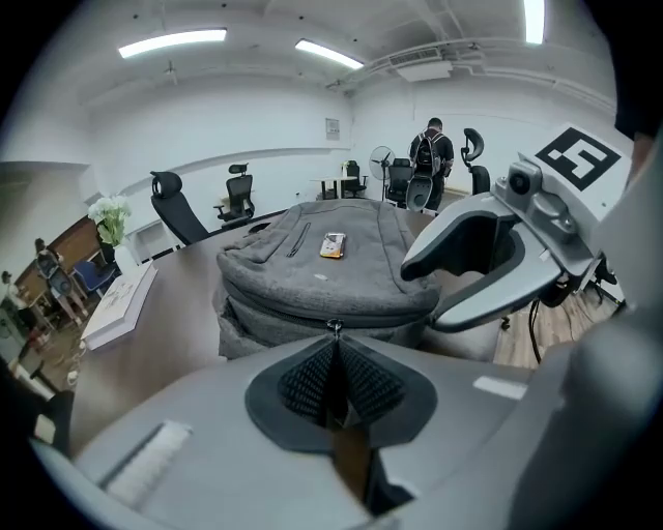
### hey which is further back, the spot at (222, 356) or the spot at (242, 143)
1) the spot at (222, 356)
2) the spot at (242, 143)
2

### How far off is the spot at (407, 275) from whoever took this picture? Give it in feet.
0.4 feet

### The spot at (472, 290) — depth?
1) 0.1 feet
2) 0.3 feet
3) 0.4 feet
4) 0.2 feet
2

